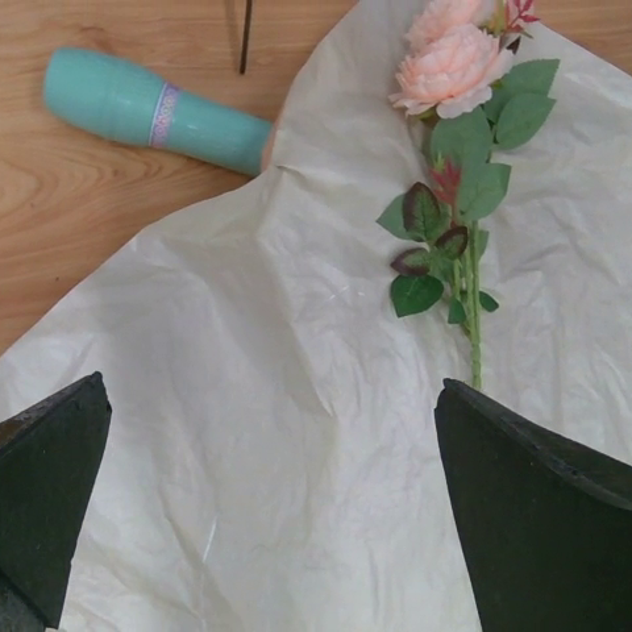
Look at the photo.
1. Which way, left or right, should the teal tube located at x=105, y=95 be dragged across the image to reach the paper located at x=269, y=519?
right
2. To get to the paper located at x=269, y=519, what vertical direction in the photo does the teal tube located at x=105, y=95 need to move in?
down
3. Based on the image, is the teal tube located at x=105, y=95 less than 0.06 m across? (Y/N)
Y
